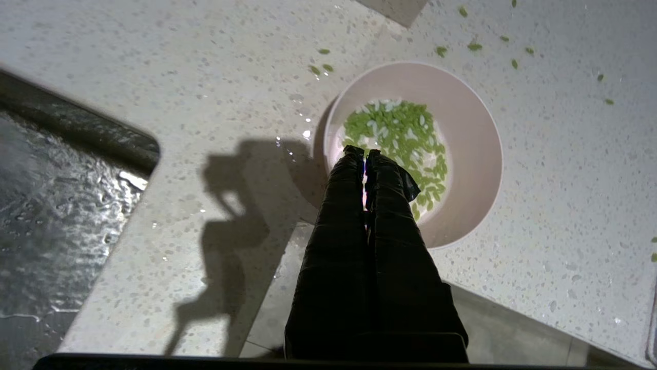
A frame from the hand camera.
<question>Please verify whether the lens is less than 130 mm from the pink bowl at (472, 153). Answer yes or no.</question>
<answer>no</answer>
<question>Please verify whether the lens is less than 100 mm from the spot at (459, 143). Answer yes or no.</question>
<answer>no</answer>
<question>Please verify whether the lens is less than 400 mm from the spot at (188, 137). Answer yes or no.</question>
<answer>yes</answer>
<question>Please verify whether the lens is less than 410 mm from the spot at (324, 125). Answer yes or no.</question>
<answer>yes</answer>
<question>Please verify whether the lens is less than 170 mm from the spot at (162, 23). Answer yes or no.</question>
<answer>no</answer>
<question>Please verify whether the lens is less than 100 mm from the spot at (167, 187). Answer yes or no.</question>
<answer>no</answer>
